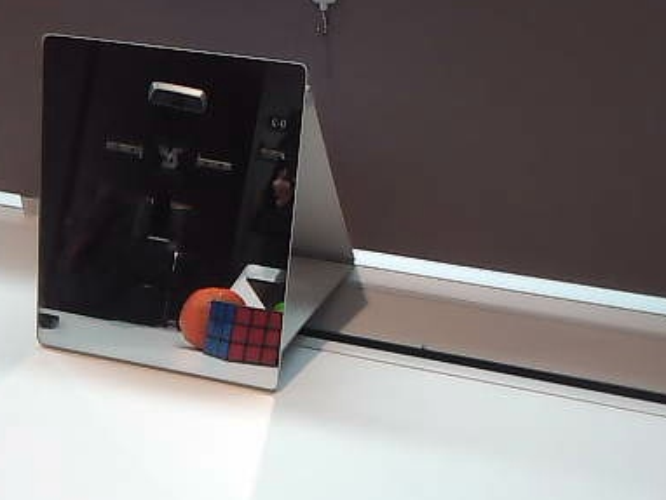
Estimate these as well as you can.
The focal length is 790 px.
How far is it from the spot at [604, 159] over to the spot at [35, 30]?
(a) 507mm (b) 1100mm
a
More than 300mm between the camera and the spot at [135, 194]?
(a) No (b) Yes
b
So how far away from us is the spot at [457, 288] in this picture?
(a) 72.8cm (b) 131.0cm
a
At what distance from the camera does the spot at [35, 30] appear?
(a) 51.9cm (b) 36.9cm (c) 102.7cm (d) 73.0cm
d
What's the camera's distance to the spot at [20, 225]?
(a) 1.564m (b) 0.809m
b
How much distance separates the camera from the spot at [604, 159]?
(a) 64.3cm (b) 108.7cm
a
